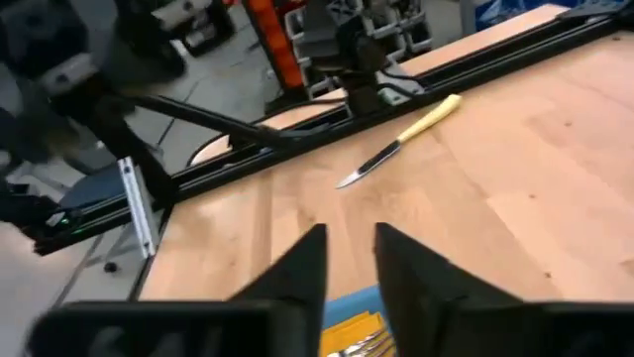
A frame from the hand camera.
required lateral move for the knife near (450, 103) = right
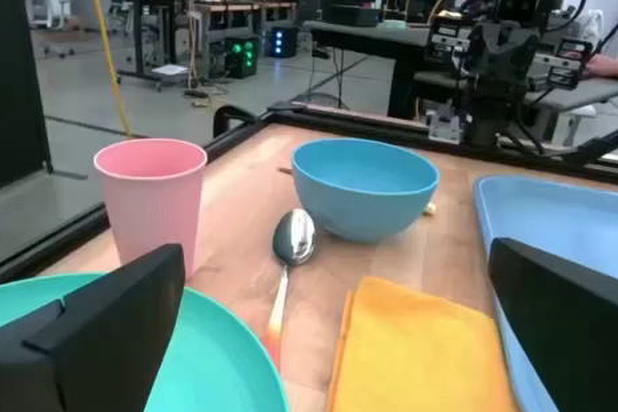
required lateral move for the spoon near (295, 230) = left
